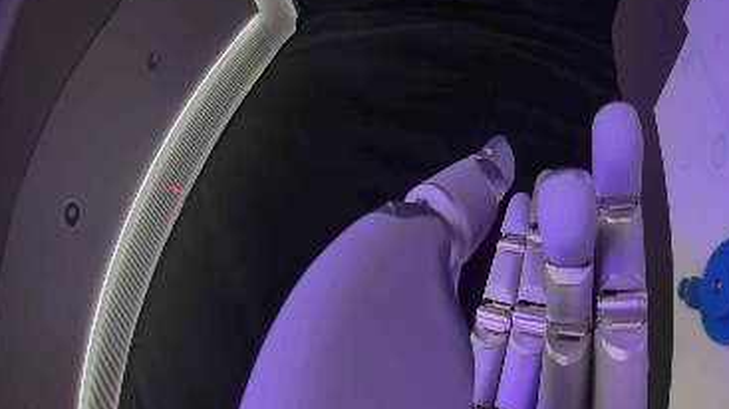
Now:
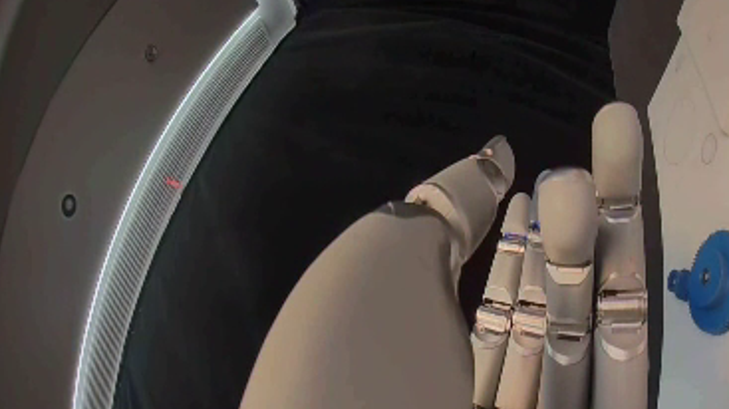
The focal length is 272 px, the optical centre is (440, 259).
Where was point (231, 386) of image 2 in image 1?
[235, 393]
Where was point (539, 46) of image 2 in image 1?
[541, 46]
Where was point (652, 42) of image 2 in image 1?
[658, 41]
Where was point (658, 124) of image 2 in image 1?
[666, 125]
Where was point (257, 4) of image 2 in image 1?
[257, 10]
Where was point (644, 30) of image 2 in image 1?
[649, 28]
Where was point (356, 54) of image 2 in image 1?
[357, 58]
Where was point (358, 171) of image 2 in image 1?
[361, 176]
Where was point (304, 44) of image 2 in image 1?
[306, 49]
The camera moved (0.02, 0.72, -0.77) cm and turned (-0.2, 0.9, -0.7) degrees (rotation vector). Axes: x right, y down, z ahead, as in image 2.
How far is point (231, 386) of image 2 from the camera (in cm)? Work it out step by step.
Same point in image 1: (235, 393)
Lens distortion: too large to triangulate
Depth by eye ≈ 65.6 cm
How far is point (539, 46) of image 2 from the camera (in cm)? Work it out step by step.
Same point in image 1: (541, 46)
Lens distortion: too large to triangulate
Depth by eye ≈ 86.8 cm
